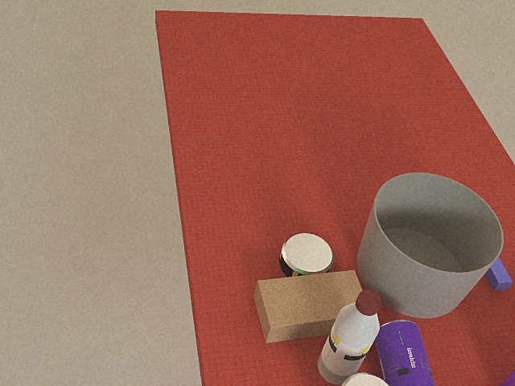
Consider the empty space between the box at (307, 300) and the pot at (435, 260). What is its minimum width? 25 millimeters
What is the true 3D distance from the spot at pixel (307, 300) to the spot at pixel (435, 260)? 274 millimeters
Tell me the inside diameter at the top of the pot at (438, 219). 196 millimeters
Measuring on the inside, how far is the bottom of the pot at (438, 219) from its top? 129 millimeters
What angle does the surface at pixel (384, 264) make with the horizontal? 86°
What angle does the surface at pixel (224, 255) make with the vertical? 90°
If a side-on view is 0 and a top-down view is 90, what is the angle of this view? 46°
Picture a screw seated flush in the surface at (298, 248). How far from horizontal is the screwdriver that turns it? 90°
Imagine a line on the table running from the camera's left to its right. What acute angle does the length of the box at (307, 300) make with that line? 13°
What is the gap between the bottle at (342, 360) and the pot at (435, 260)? 107 millimeters
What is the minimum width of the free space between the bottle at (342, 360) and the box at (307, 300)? 24 millimeters
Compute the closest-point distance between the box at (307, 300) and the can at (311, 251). 6 millimeters
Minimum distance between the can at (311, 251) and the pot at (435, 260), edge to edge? 45 millimeters
